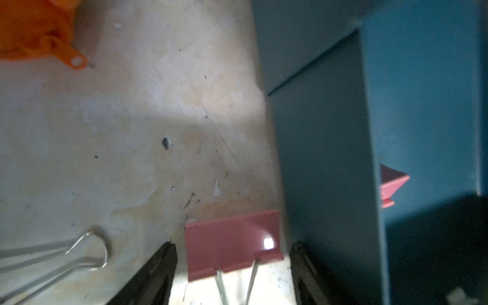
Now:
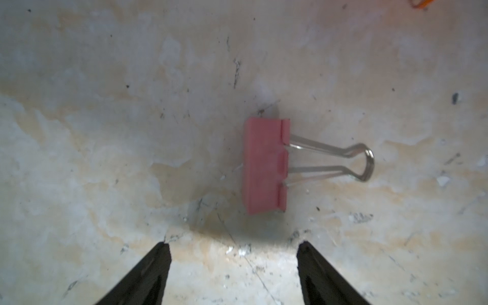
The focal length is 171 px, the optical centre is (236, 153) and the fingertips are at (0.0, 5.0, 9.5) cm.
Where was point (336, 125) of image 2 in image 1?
[45, 219]
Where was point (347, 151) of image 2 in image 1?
[76, 242]
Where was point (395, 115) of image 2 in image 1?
[111, 181]
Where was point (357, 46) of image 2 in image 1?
[29, 123]
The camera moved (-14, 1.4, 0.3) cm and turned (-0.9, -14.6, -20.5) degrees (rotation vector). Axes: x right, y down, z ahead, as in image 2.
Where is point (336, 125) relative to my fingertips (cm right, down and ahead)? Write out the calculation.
Same point in image 1: (45, 219)
Lens distortion: small
Without the rotation = (45, 219) rotated by (0.9, 14.6, 20.5) degrees = (115, 153)
Parallax in x = 115 − 336 = -221 px
Pixels from centre = 115 − 236 = -121 px
Depth = (focal length × move right − pixels from centre × move ahead) ÷ parallax = (171 × (-14) − (-121) × 0.3) ÷ (-221) = (-2394 − (-36.3)) ÷ (-221) = -2357.7 ÷ (-221) = 10.7 cm
Right of the camera = (x − centre x) × depth ÷ focal length = (336 − 236) × 10.7 ÷ 171 = 6.3 cm
Down from the camera = (y − centre y) × depth ÷ focal length = (125 − 153) × 10.7 ÷ 171 = -1.8 cm
From the fingertips = (right, down, depth) − fingertips = (6.3, -1.8, 10.7) − (0.0, 5.0, 9.5) = (6.3, -6.8, 1.2) cm
Between the fingers? no
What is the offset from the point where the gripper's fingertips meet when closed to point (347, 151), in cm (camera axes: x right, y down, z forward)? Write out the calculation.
Same point in image 1: (76, 242)
Lens distortion: small
Without the rotation = (76, 242) rotated by (0.9, 14.6, 20.5) degrees = (128, 180)
Parallax in x = 128 − 347 = -219 px
Pixels from centre = 128 − 236 = -108 px
Depth = (focal length × move right − pixels from centre × move ahead) ÷ parallax = (171 × (-14) − (-108) × 0.3) ÷ (-219) = (-2394 − (-32.4)) ÷ (-219) = -2361.6 ÷ (-219) = 10.8 cm
Right of the camera = (x − centre x) × depth ÷ focal length = (347 − 236) × 10.8 ÷ 171 = 7.0 cm
Down from the camera = (y − centre y) × depth ÷ focal length = (151 − 153) × 10.8 ÷ 171 = -0.1 cm
From the fingertips = (right, down, depth) − fingertips = (7.0, -0.1, 10.8) − (0.0, 5.0, 9.5) = (7.0, -5.1, 1.3) cm
Between the fingers? no
